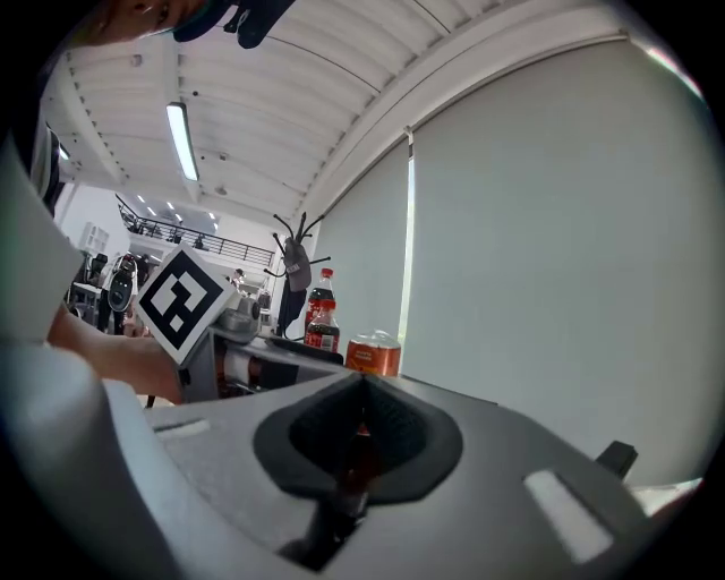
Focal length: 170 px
**Would you say the spot at x=376, y=210 or the spot at x=506, y=394 is farther from the camera?**
the spot at x=376, y=210

**quick q: the spot at x=343, y=337 farther from cam than the spot at x=324, y=247?**
nope

**Camera-to-spot at x=359, y=308 range?**
108.5 cm

**Give an estimate of the distance between the spot at x=359, y=308 and the spot at x=343, y=337.**
25.8 cm

**The spot at x=515, y=245 and the spot at x=339, y=139: which one is nearer to the camera?**
the spot at x=515, y=245

